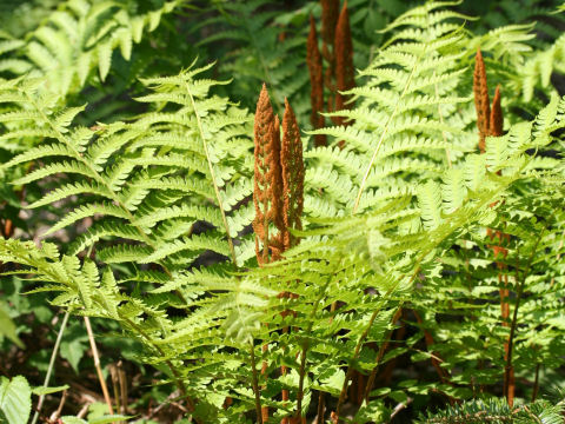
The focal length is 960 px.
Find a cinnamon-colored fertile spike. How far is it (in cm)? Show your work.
Position in the image: (265, 176)
Edges: (263, 263), (265, 86)
Apparent size = √((265 - 263)² + (263 - 86)²) = 177 px
Physical size ≈ 24.8 cm
Depth = focal length · physical size / apparent size = 960 · 24.8 / 177 = 134.5 cm
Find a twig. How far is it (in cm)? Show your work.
Position in the image: (98, 365)
Edges: (85, 317), (111, 413)
Apparent size = √((111 - 85)² + (413 - 317)²) = 99 px
Physical size ≈ 18.1 cm
Depth = focal length · physical size / apparent size = 960 · 18.1 / 99 = 175.5 cm
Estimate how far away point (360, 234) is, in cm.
114.3
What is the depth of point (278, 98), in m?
2.209
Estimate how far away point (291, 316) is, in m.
1.371
